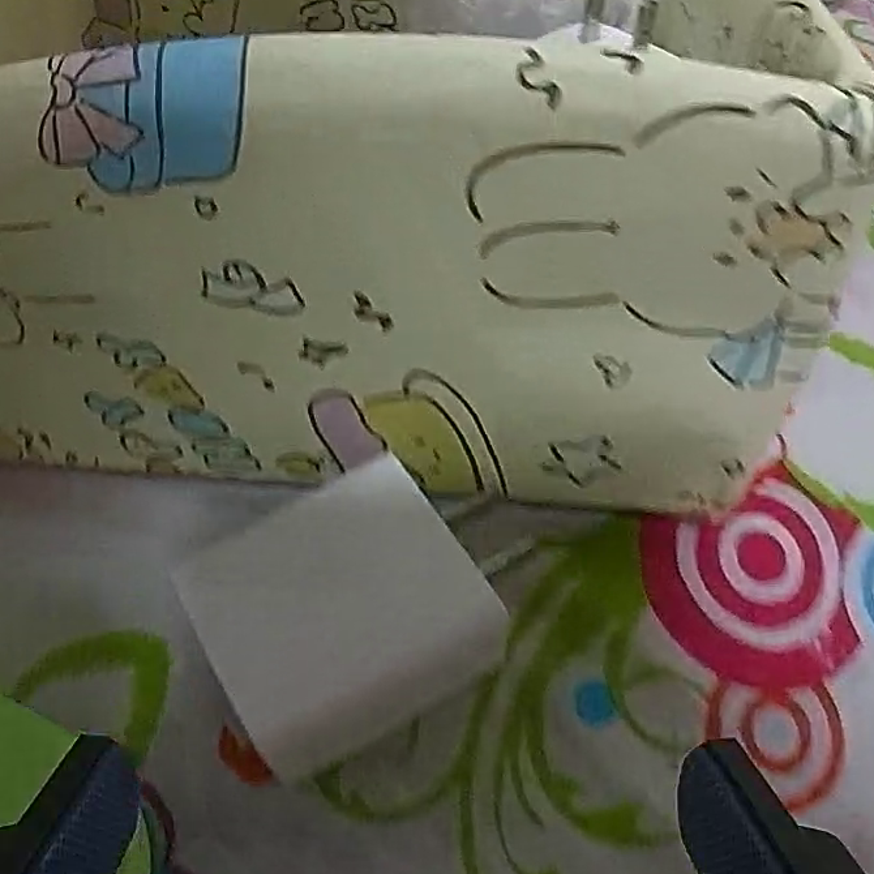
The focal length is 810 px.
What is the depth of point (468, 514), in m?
0.16
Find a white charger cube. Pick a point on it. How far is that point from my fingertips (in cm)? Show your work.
Where the fingertips would meet: pixel (413, 756), depth ≈ 12.9 cm
White charger cube: pixel (334, 632), depth ≈ 12.6 cm
Forward = object depth - fingertip depth = 12.6 - 12.9 = -0.3 cm
Right of the fingertips ≈ -1.3 cm
Down from the fingertips ≈ -2.1 cm
Straight-line distance = √(forward² + right² + down²) = √((-0.3)² + (-1.3)² + (-2.1)²) = 2.5 cm
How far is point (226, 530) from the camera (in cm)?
16.4
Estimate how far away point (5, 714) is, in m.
0.13
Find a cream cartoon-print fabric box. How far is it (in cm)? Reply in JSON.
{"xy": [281, 268], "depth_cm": 10.7}
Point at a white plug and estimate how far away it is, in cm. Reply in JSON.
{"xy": [595, 21], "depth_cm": 15.7}
